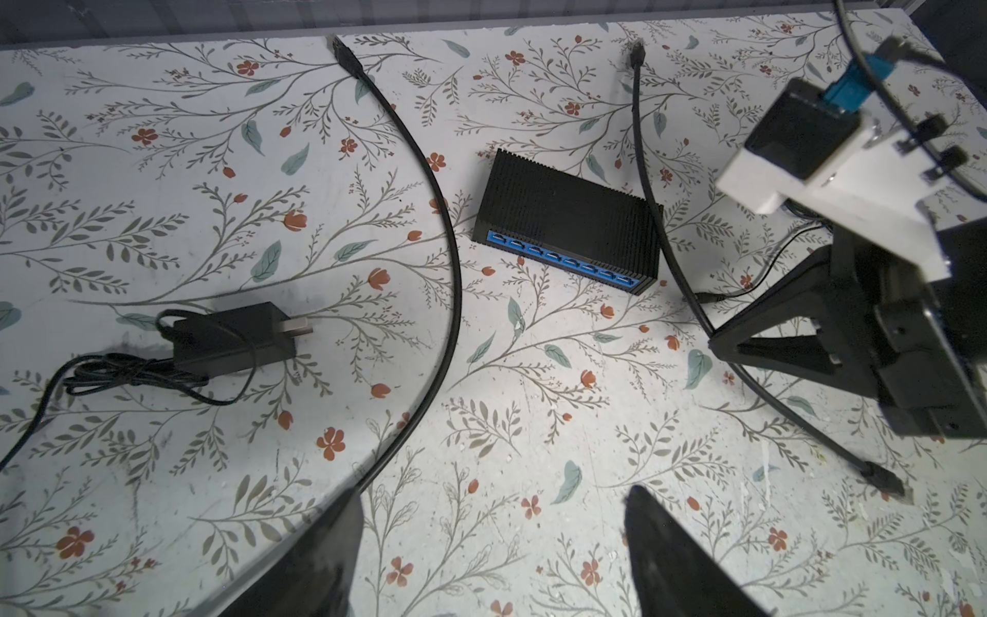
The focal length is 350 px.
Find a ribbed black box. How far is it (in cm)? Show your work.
Position in the image: (550, 217)
Edges: (483, 194), (659, 252)
Span in pixels = √((659 − 483)² + (252 − 194)²) = 185 px
True span ≈ 13.8 cm
Distance from the camera = focal length × true span / span in pixels = 350 × 13.8 / 185 = 26.1 cm
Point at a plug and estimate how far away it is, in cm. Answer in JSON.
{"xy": [211, 352], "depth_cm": 18.7}
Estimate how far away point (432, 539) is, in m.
0.205
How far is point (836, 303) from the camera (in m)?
0.168
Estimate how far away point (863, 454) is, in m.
0.266
